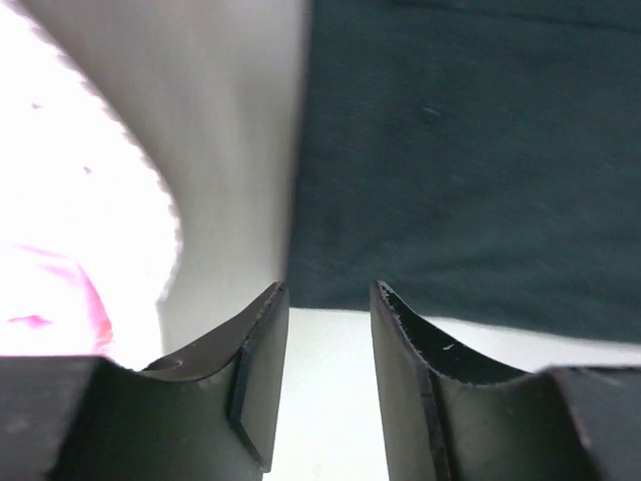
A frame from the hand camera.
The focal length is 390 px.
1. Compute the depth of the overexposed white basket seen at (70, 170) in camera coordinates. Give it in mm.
around 166 mm
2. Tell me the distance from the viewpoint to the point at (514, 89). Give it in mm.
around 157 mm
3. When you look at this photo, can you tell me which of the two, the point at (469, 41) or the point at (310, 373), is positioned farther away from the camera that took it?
the point at (310, 373)
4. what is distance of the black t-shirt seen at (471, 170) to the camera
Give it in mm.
around 171 mm
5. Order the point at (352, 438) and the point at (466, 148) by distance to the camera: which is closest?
the point at (466, 148)
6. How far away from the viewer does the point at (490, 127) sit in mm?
around 163 mm
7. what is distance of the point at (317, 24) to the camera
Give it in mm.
around 150 mm
